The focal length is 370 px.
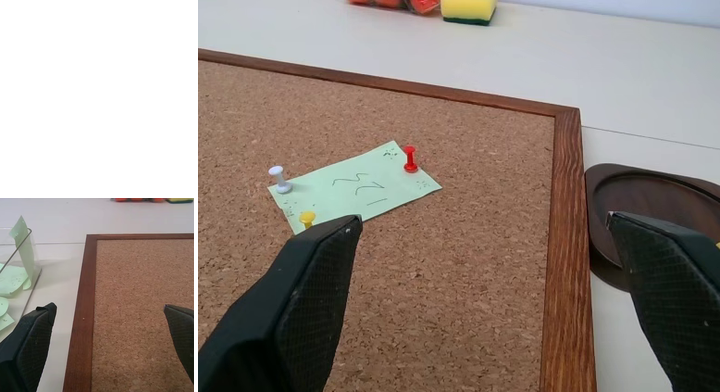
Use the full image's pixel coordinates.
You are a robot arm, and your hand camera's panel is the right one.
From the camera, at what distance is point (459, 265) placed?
0.153 meters

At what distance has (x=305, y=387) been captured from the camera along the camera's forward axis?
6.4 centimetres

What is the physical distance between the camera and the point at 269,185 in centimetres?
18.5

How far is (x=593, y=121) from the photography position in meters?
0.293

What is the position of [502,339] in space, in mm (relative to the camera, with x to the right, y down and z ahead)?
(15, 51, 129)

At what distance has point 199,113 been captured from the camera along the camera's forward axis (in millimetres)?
235

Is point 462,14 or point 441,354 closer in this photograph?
point 441,354

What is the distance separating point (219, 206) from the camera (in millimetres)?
171

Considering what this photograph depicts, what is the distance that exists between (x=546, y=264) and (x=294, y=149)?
0.509 ft

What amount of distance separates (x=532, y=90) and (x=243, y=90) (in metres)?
0.235

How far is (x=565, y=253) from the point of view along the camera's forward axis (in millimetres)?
159

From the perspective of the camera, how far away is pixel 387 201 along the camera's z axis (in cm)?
18.1

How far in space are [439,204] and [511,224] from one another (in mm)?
37

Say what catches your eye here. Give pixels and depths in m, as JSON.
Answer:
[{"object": "red pushpin", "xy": [409, 160], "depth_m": 0.198}, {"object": "green note", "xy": [354, 186], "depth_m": 0.189}, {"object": "yellow pushpin", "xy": [306, 219], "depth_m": 0.159}, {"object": "white pushpin", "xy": [279, 177], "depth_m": 0.176}]

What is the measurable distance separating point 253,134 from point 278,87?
0.068m

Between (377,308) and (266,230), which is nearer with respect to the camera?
(377,308)

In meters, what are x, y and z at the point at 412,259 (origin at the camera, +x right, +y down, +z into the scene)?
(-0.019, 0.027, 0.154)

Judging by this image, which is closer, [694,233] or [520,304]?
[694,233]
